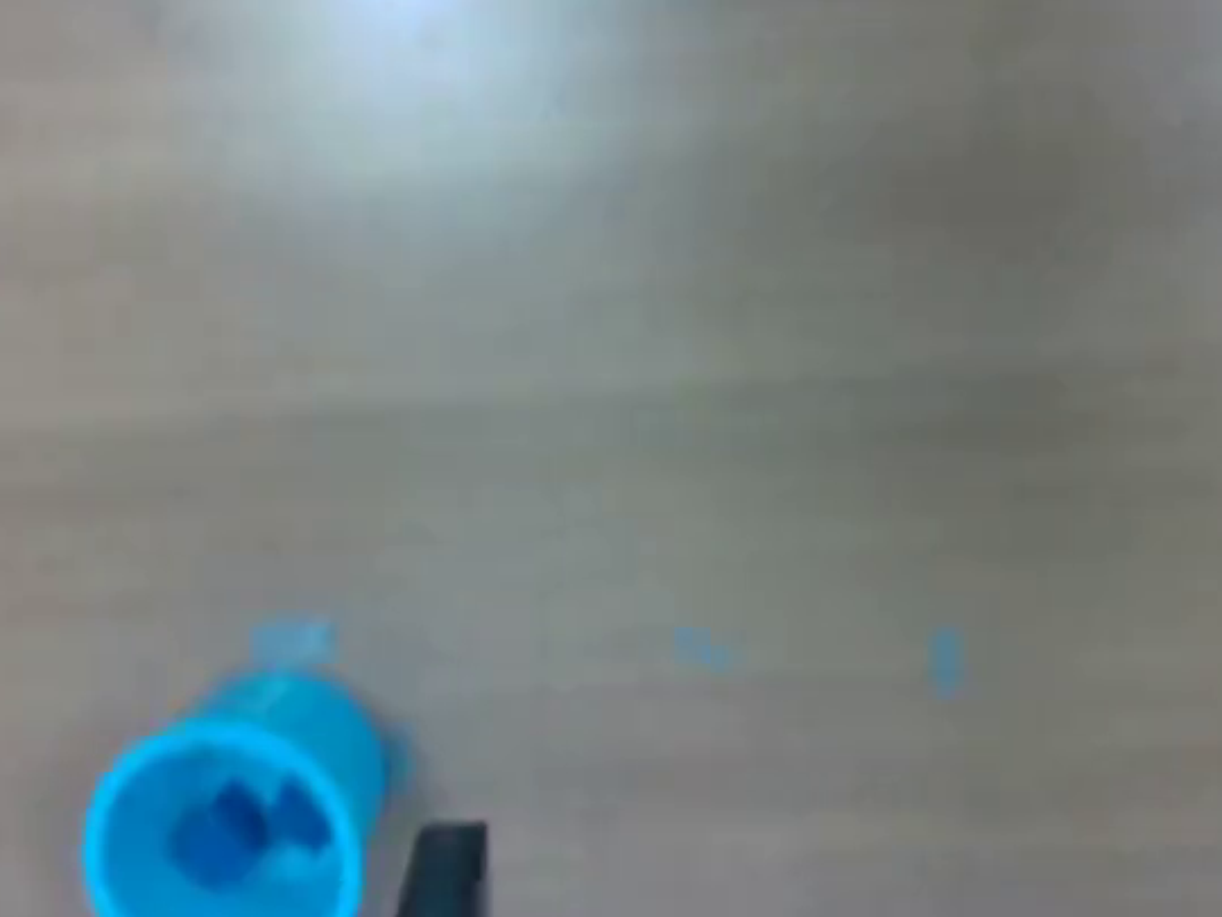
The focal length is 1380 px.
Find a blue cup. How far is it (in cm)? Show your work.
Pixel: (236, 813)
Edge pixels: (96, 793), (385, 793)
Apparent size = 385 − 96 = 289 px
Real size ≈ 10.2 cm
Distance from the camera = focal length × real size ÷ apparent size = 1380 × 10.2 ÷ 289 = 48.7 cm
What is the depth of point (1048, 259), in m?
0.492
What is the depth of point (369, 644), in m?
0.542
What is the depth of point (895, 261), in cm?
49.7
